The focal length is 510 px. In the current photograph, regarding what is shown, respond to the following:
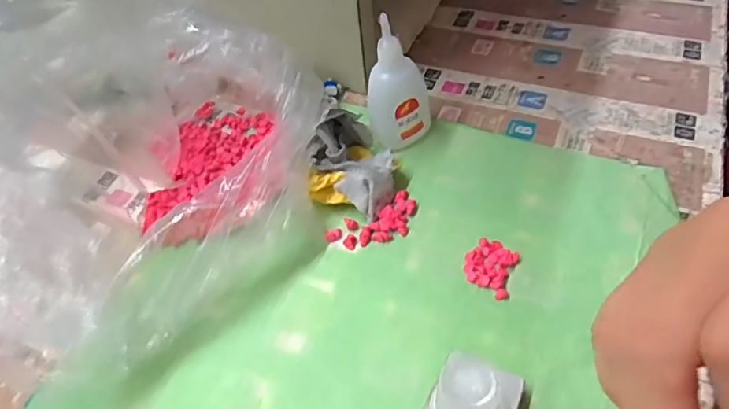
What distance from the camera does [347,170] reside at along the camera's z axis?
1.099ft

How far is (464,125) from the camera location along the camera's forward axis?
38.1cm

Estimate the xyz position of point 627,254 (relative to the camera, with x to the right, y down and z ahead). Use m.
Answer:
(0.153, 0.029, 0.300)

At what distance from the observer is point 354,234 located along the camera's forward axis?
330 mm

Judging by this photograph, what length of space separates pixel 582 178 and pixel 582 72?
0.376ft

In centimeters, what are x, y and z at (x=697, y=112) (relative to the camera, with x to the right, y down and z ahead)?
(23.7, -6.5, 36.8)

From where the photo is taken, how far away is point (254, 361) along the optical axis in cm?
28.1

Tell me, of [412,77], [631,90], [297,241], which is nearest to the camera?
[297,241]

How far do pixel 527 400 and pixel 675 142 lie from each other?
218 mm

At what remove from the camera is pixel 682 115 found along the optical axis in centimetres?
36.8

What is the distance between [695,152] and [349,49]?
253 mm

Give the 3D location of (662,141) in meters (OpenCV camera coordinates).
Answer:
(0.205, -0.043, 0.354)

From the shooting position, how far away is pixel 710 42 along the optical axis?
415 millimetres

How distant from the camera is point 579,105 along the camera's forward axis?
0.385 m

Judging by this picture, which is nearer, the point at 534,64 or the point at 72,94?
the point at 72,94

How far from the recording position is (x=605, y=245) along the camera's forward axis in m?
0.308

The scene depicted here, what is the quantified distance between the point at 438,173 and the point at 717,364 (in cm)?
24.7

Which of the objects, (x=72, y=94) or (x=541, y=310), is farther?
(x=72, y=94)

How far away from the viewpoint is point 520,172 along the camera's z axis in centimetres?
35.2

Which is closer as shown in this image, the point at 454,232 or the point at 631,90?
the point at 454,232

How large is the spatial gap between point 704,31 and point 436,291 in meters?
0.331

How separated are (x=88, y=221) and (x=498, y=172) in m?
0.287

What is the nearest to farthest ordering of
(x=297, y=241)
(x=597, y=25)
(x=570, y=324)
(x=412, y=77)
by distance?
(x=570, y=324)
(x=297, y=241)
(x=412, y=77)
(x=597, y=25)
